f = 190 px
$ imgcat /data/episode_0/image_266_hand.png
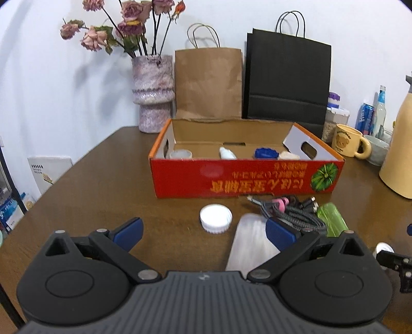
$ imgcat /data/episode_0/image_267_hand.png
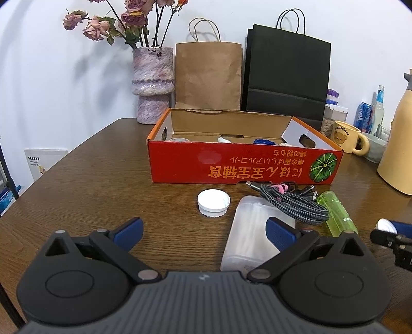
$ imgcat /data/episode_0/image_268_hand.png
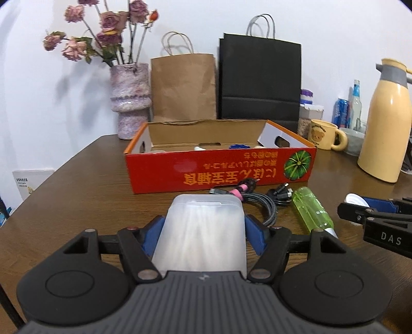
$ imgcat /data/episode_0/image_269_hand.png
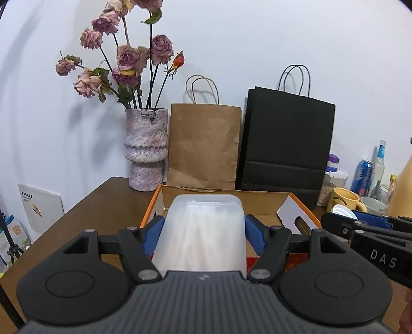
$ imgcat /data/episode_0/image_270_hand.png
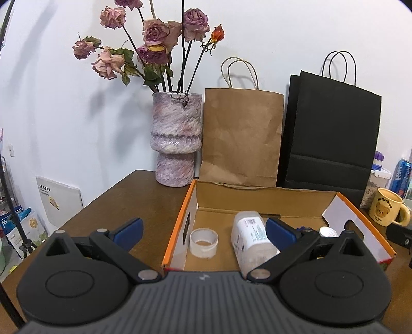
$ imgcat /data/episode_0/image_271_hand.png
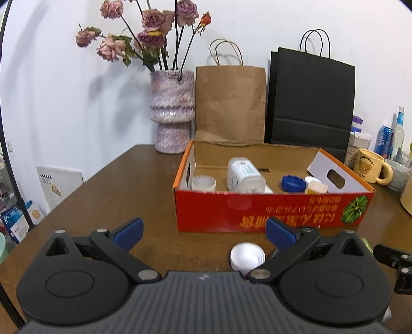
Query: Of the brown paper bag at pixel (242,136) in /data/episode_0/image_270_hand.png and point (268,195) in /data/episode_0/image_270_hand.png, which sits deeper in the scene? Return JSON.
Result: {"result": "brown paper bag at pixel (242,136) in /data/episode_0/image_270_hand.png"}
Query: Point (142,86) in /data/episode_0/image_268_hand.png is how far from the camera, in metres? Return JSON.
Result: {"result_m": 0.514}
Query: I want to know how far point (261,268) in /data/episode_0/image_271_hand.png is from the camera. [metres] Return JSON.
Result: {"result_m": 0.063}
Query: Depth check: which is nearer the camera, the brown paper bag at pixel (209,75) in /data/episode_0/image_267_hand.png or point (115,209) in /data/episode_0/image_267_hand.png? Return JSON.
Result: {"result": "point (115,209) in /data/episode_0/image_267_hand.png"}
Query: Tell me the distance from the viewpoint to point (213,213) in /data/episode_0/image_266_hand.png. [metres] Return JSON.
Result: {"result_m": 0.246}
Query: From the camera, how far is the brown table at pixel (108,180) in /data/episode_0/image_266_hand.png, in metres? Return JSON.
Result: {"result_m": 0.339}
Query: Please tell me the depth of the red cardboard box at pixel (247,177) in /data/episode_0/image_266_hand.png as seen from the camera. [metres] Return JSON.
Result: {"result_m": 0.279}
